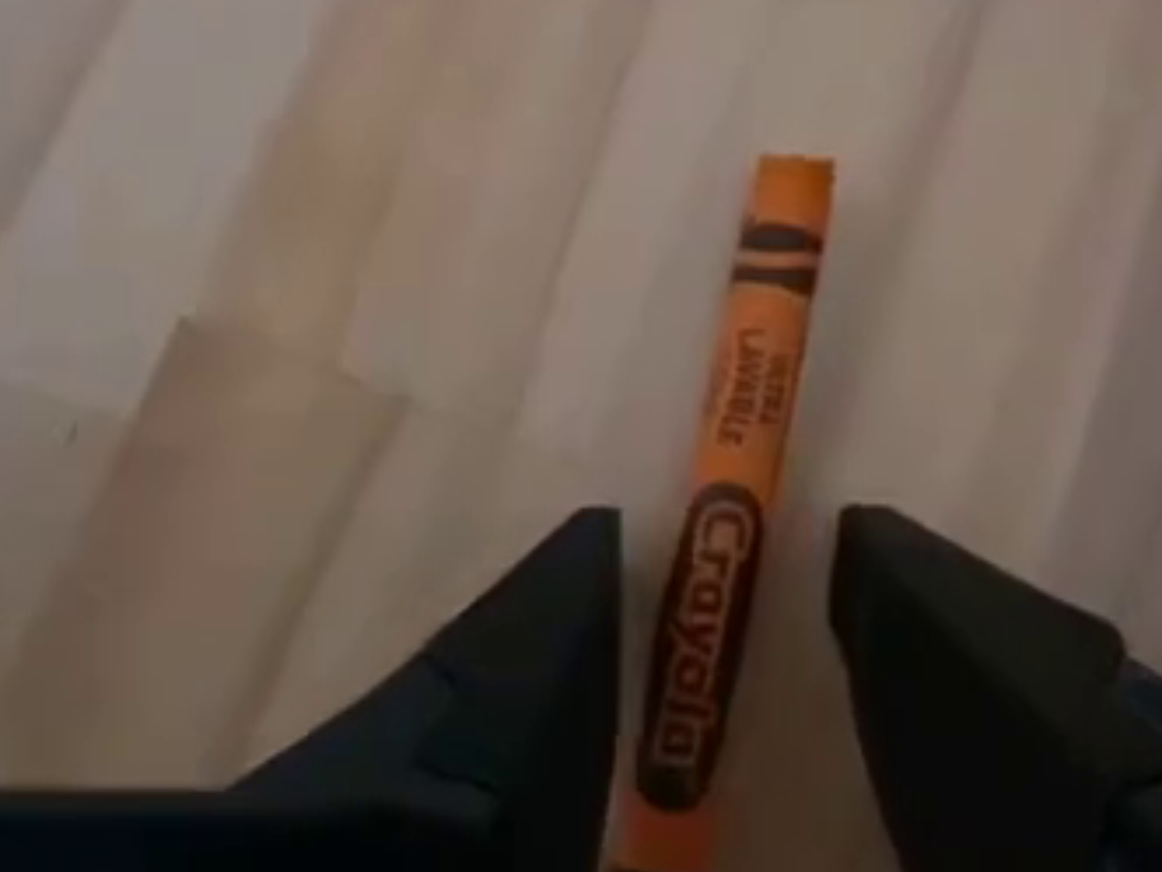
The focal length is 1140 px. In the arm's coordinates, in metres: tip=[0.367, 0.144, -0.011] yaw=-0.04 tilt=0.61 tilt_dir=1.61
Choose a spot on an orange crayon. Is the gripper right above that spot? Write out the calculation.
Orange crayon: pixel (715, 565)
Going straight down, the gripper lands at: (757, 565)
Error right in the image ≈ -0.004 m
Error up in the image ≈ -0.001 m
Image right, in the arm's axes = (cos(yaw), sin(yaw)) = (cos(-0.04), sin(-0.04)) = (0.999, -0.040)
Image up, in the arm's axes = (-sin(yaw), cos(yaw)) = (0.040, 0.999)
Move = error right × image right + error up × image up = -0.004 × (0.999, -0.040) + (-0.001) × (0.040, 0.999) = (-0.004, -0.001) m
Goal = tip + move = (0.367, 0.144) + (-0.004, -0.001) = (0.363, 0.143) m
Length of the move = √((-0.004)² + (-0.001)²) = 0.004 m
Lined up (within 0.02 m)? 0.004 < 0.02, so yes
